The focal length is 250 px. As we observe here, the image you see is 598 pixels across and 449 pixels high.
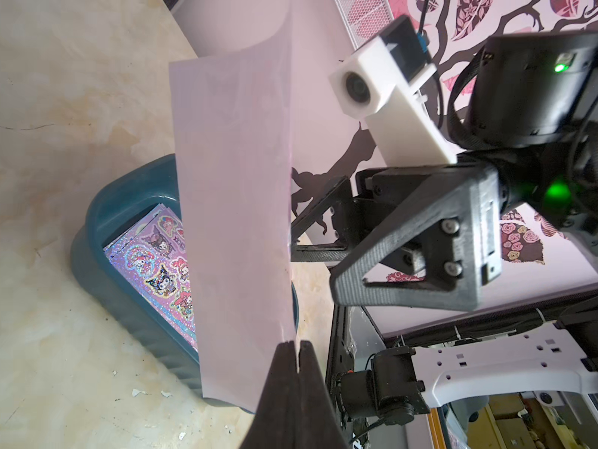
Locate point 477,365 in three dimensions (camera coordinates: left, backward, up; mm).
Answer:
(-241, -355, -179)

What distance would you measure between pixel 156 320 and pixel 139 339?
60mm

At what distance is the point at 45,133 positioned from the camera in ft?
0.713

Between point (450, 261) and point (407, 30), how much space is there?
0.118 m

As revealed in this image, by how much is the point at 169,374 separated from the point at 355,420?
34.8 cm

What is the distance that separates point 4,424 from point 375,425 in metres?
0.412

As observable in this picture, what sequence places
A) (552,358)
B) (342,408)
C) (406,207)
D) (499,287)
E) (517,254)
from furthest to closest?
(499,287), (517,254), (342,408), (552,358), (406,207)

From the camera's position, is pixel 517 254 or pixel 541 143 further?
pixel 517 254

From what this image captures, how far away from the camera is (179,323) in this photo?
0.259 m

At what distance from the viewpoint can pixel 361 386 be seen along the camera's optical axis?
1.440 feet

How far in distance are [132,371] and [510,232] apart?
0.762 m

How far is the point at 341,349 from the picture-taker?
1.751 ft

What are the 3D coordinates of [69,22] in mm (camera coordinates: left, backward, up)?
(272, -278, 224)

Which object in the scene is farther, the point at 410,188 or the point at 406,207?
the point at 410,188

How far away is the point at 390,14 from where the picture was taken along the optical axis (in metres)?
0.473

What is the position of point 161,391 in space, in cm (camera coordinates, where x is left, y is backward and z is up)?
(12.5, -22.7, -14.1)

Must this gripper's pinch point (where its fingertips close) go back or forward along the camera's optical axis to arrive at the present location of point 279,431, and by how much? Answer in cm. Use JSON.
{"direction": "back", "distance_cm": 3.8}

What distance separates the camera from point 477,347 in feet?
1.222

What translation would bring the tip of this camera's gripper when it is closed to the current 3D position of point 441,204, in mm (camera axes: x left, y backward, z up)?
(-69, -22, 56)

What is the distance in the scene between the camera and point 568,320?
0.342m

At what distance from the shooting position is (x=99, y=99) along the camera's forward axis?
277 millimetres

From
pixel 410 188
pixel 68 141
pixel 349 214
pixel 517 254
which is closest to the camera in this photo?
pixel 410 188

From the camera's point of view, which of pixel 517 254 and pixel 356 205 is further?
pixel 517 254

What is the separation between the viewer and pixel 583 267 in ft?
2.014

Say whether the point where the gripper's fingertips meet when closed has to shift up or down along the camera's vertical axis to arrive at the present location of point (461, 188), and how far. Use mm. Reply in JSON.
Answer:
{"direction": "up", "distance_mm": 63}

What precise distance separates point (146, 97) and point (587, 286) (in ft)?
3.283

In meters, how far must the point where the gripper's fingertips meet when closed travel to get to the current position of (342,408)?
0.420
